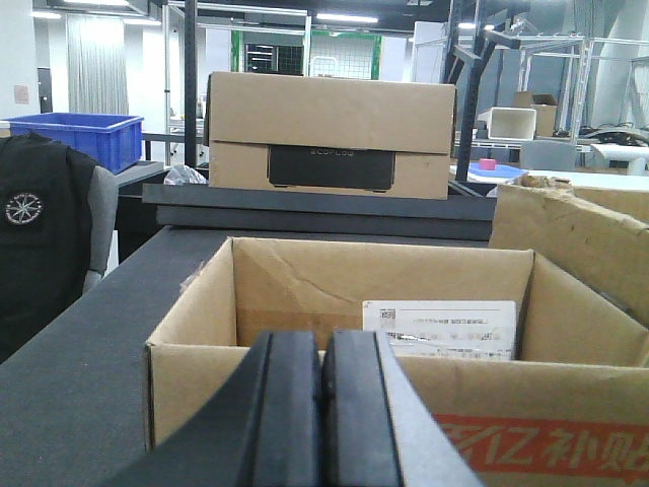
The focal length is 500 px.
Prompt: Is point (353, 372) nearer than 0.05 metres to the camera or not? Write 1 for yes and 0 for no.
Response: 0

Prompt: Can you tell how far point (479, 365) is from the camera, in metres? A rough figure will do. Number only.
Response: 0.22

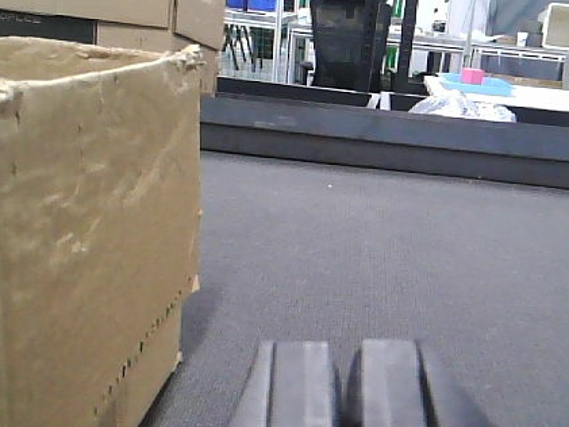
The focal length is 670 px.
Prompt: Is point (60, 172) nearer than 0.35 metres to the camera or not? Write 1 for yes and 0 for no.
Response: 1

Prompt: Can you tell how far point (360, 227) is from the camera, in metres? A rough figure will do. Number only.
Response: 0.72

